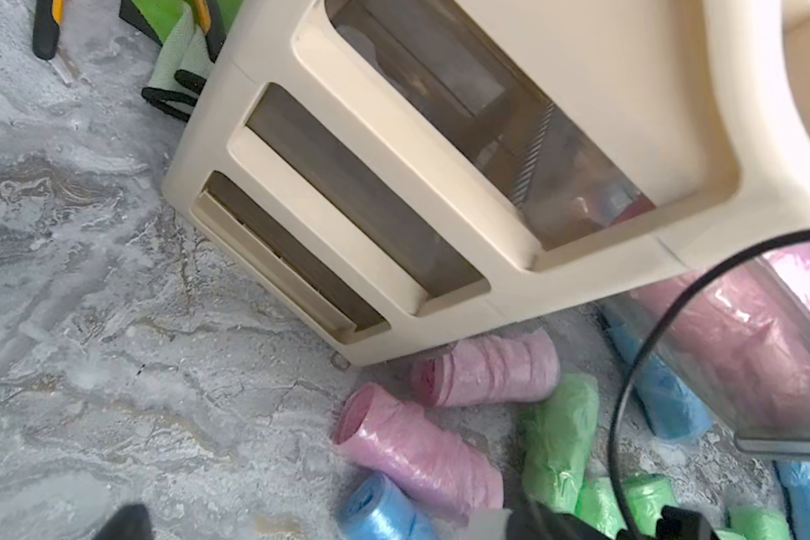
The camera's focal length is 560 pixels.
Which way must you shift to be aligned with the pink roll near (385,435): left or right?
The answer is right.
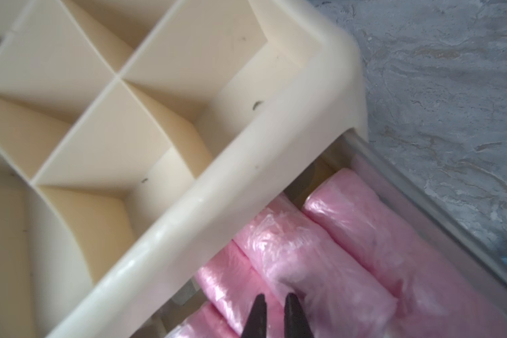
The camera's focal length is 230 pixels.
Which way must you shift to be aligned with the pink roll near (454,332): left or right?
The answer is right.
